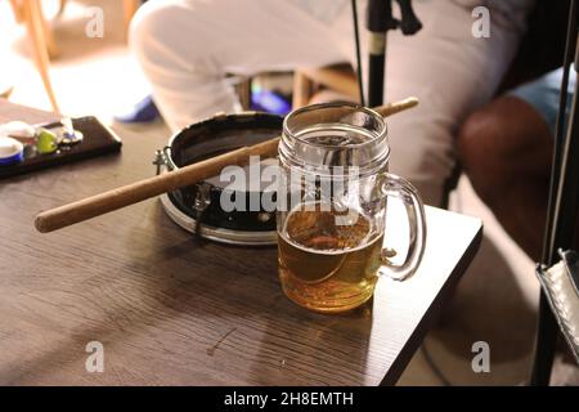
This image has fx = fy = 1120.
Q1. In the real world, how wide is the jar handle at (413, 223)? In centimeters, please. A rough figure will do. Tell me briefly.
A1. In reality, the jar handle at (413, 223) is 4 cm wide.

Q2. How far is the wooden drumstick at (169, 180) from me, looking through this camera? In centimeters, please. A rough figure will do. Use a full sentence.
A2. As far as I can tell, the wooden drumstick at (169, 180) is 83 cm from the camera.

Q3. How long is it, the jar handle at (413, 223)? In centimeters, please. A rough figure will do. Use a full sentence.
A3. Tip to tip, the jar handle at (413, 223) measures about 7 cm.

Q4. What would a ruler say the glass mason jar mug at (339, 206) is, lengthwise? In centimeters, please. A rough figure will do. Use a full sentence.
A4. In the real world, the longest dimension of the glass mason jar mug at (339, 206) is about 15 cm.

